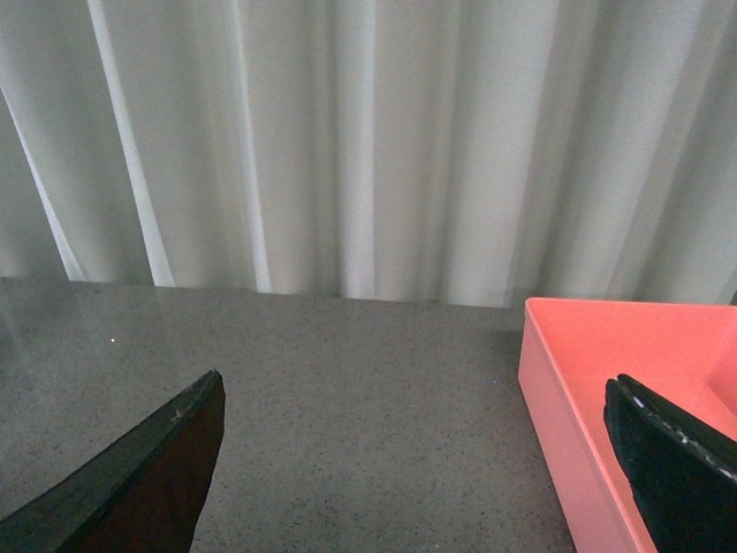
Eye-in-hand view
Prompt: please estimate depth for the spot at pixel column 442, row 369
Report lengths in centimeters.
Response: It's roughly 54.9 cm from the lens.

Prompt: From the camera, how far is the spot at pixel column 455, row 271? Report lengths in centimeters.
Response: The camera is 67.1 cm from the spot at pixel column 455, row 271.

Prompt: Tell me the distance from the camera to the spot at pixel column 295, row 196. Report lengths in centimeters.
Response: Looks like 64.0 cm.

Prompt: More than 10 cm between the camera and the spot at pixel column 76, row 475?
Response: no

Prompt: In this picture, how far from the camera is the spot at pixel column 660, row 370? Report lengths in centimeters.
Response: I'd say 53.2 cm.

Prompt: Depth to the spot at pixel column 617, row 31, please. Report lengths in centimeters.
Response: Its depth is about 50.7 cm.

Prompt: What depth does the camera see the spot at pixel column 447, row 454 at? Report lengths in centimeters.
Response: Somewhere near 44.1 cm.

